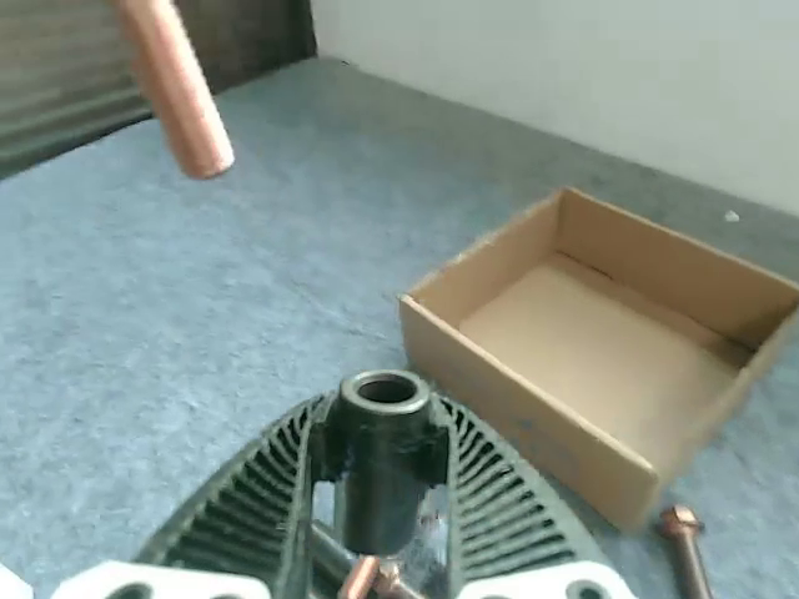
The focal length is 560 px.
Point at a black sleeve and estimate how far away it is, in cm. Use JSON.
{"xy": [381, 459], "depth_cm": 11.0}
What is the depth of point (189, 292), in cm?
40.2
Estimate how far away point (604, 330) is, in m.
0.348
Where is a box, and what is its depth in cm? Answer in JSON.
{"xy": [612, 356], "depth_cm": 33.2}
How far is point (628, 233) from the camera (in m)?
0.353
